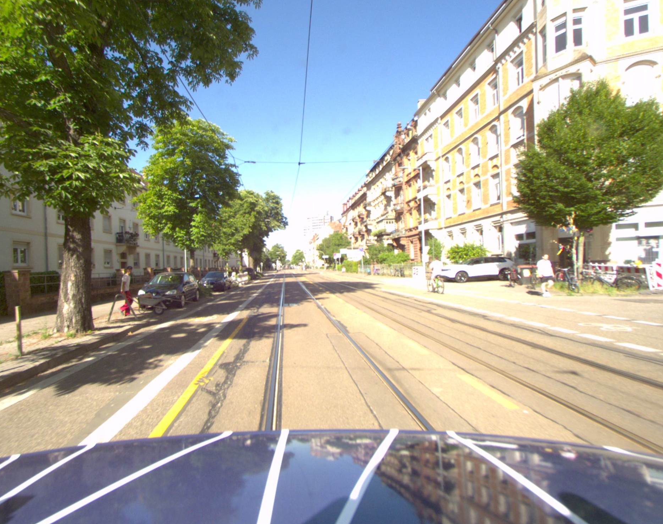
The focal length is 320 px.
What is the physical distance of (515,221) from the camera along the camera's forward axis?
25903 mm

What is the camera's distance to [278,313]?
11.2 meters

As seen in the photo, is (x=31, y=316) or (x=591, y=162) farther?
(x=591, y=162)

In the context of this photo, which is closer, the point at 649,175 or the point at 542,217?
the point at 649,175

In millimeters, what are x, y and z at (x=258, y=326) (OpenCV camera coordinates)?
(-2079, 1812, 8767)

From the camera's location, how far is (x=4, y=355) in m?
5.51

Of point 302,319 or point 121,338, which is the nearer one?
point 121,338

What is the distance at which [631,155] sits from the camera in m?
15.1

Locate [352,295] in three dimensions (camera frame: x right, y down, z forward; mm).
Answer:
(888, 1671, 16201)

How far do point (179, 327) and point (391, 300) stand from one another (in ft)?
28.3

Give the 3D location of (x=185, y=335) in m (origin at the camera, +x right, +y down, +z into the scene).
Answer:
(-3.76, 1.88, 7.74)

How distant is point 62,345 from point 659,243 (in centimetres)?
2843

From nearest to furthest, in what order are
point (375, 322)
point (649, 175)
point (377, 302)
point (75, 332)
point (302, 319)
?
point (75, 332) → point (375, 322) → point (302, 319) → point (377, 302) → point (649, 175)

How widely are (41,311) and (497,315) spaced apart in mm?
15313

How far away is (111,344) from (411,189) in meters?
43.3

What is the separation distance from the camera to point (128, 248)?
28576 millimetres

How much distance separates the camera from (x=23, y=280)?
977 centimetres

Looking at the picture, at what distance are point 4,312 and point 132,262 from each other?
21.2m

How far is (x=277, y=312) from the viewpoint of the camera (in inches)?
451

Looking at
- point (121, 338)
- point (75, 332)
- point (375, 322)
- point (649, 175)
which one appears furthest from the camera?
point (649, 175)

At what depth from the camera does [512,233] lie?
2618 cm

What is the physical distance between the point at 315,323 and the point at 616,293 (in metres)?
13.2

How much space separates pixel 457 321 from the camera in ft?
30.1
